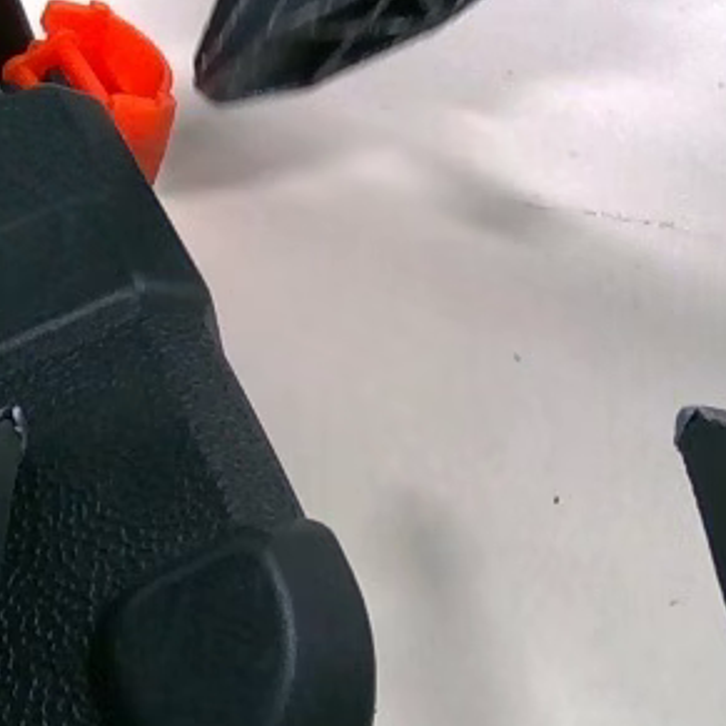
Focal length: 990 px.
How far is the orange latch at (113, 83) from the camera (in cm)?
15.5
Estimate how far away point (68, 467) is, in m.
0.104
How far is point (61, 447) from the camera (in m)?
0.106
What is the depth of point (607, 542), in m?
0.158
